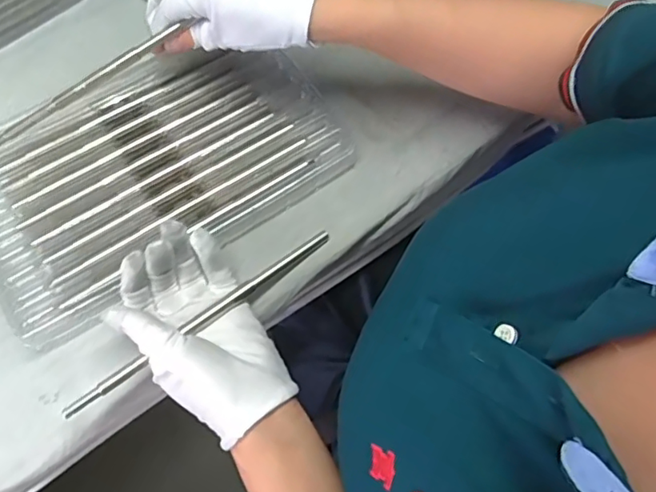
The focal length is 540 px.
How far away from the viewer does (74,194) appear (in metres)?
0.39

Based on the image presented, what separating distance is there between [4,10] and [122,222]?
219mm

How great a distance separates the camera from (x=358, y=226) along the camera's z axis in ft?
1.39

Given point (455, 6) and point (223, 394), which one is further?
point (455, 6)

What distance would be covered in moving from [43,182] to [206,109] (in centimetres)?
13.9

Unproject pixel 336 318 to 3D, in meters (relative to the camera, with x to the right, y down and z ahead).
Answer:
(0.006, 0.064, 0.487)

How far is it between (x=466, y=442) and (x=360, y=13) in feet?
0.89

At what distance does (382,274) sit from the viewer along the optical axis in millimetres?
487

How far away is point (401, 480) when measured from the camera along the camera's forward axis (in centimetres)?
25.9

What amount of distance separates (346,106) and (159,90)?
0.511 feet

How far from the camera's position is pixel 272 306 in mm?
399

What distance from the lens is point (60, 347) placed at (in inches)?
14.36

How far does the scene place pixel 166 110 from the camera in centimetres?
41.7

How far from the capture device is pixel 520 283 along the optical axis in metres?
0.26

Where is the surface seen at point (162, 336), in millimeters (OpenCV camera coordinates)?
(-104, 56, 331)

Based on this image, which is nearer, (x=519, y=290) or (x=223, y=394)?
(x=519, y=290)

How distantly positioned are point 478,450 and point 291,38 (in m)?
0.28

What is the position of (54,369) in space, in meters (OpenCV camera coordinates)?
(-0.190, 0.086, 0.362)

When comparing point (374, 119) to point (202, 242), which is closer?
point (202, 242)

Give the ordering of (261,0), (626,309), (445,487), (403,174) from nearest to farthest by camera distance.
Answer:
(626,309), (445,487), (261,0), (403,174)

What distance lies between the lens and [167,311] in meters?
0.37

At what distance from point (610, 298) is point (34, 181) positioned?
0.38 meters

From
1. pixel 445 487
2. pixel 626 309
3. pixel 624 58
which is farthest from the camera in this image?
pixel 624 58
